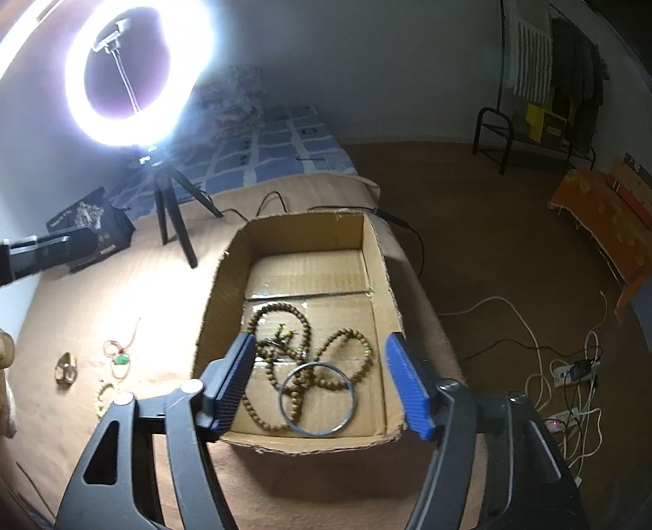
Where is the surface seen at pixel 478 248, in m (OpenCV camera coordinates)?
(0.577, -0.083, 0.789)

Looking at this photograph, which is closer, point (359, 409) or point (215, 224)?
point (359, 409)

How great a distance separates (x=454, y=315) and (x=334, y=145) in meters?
0.61

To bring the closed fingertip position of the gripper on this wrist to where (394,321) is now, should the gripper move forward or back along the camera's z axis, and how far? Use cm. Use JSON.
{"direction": "forward", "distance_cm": 8.3}

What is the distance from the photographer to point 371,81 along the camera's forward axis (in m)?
1.18

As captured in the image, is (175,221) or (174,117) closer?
(174,117)

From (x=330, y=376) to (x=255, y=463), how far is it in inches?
4.62

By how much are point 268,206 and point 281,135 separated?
55.3cm

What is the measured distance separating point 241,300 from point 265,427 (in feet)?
0.51

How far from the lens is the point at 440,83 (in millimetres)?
1165

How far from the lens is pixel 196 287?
1.121 feet

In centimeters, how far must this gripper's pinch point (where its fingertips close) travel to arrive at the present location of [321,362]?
11.2

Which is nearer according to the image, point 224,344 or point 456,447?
point 456,447

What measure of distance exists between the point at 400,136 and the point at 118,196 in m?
1.66

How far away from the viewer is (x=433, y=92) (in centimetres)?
122.2

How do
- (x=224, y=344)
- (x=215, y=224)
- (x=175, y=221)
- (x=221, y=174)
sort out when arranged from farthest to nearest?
(x=221, y=174), (x=215, y=224), (x=175, y=221), (x=224, y=344)

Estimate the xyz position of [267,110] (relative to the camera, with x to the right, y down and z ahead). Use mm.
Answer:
(-311, -938, 1226)

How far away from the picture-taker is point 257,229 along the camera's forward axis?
1.072ft

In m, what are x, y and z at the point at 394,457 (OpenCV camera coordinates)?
(0.067, 0.170, 0.175)

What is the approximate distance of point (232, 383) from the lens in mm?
80

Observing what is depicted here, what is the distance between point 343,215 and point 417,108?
1.55 m

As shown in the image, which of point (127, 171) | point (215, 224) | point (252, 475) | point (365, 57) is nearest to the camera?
point (252, 475)

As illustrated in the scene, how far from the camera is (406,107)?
1321mm

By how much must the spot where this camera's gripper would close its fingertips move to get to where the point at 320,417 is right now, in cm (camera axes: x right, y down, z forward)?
(-0.1, 9.9, 7.5)

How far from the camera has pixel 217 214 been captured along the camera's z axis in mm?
458

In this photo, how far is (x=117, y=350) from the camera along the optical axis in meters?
0.27

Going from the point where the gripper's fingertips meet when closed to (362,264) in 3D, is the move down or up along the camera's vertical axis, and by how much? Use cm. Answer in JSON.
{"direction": "up", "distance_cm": 4.5}
